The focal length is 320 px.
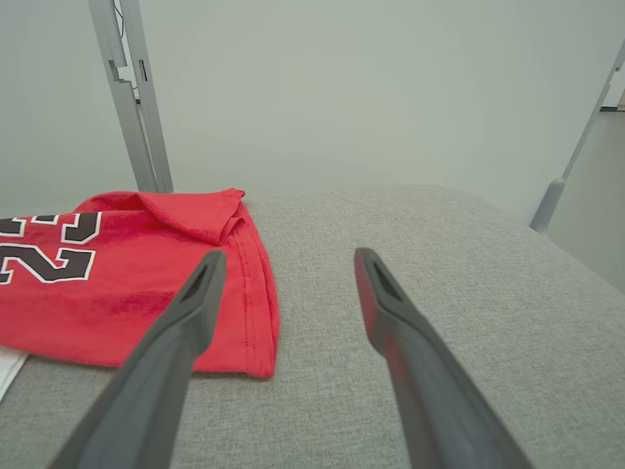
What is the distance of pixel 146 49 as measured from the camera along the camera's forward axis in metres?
0.536

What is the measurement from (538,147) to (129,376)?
0.981 metres

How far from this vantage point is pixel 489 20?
2.100ft

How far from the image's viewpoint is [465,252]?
32.9 centimetres

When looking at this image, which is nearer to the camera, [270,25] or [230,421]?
[230,421]

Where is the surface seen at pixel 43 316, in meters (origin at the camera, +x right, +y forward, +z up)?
(-0.179, 0.194, -0.055)

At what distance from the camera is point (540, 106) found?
0.761 metres

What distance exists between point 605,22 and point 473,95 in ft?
0.996

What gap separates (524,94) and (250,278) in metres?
0.778

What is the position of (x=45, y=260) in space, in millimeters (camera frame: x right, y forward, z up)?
(-220, 241, -22)

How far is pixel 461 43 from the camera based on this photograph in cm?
65.0

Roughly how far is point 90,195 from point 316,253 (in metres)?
0.606

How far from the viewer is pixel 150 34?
52.6 cm

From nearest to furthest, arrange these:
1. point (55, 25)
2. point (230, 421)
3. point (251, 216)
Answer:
point (230, 421)
point (251, 216)
point (55, 25)

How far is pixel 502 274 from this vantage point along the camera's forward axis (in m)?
0.305

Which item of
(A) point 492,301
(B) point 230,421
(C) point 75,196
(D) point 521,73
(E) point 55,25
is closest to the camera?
(B) point 230,421

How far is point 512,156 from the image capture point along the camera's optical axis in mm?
817

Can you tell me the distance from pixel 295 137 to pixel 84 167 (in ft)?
1.458

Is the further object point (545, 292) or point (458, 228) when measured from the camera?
point (458, 228)

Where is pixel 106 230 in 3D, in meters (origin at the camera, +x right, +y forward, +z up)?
(-0.191, 0.279, 0.004)

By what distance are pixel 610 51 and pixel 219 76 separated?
0.835 meters

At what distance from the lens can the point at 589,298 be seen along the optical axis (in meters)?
0.286

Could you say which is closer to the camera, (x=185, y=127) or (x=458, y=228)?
(x=458, y=228)
